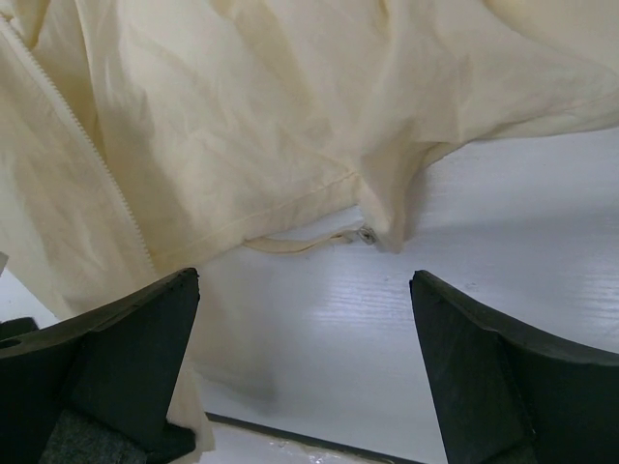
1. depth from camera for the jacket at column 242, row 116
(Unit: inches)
9.5 in
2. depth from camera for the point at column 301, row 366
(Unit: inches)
10.4 in
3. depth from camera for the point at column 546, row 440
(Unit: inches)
2.5 in
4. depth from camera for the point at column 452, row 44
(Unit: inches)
6.8 in
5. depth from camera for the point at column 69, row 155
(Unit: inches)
9.3 in
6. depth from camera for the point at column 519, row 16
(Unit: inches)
6.4 in
